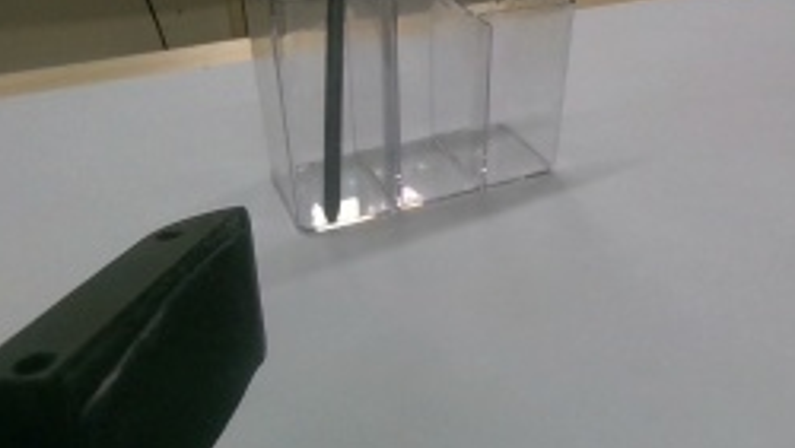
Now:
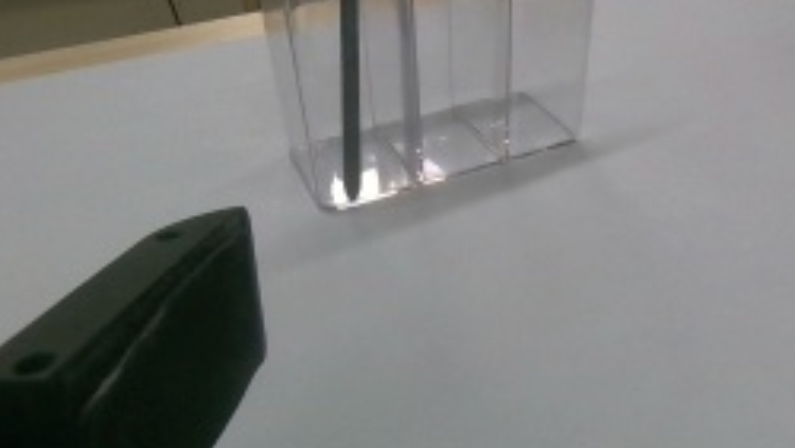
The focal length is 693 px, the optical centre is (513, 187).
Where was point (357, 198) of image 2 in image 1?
[336, 221]
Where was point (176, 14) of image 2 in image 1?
[163, 38]
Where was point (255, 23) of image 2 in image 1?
[243, 49]
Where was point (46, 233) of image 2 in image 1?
[26, 248]
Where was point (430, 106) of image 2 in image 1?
[411, 134]
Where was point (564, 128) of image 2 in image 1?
[540, 159]
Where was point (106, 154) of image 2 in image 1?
[90, 172]
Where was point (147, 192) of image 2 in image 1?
[130, 210]
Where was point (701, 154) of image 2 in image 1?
[672, 186]
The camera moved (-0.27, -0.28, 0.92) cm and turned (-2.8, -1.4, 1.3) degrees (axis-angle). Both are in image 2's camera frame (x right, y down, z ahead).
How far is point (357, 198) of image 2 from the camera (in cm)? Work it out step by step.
In image 1: (336, 221)
Lens distortion: small
Corrected for the turn = (336, 221) rotated by (2.8, 1.4, -1.3) degrees = (355, 191)
Disparity in y = 191 - 198 = -7 px, too small to triangulate
Estimated depth ≈ 28.5 cm
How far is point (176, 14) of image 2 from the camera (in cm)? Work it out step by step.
In image 1: (163, 38)
Lens distortion: small
Corrected for the turn = (163, 38) rotated by (2.8, 1.4, -1.3) degrees = (176, 12)
Disparity in y = 12 - 14 = -2 px, too small to triangulate
Estimated depth ≈ 141.8 cm
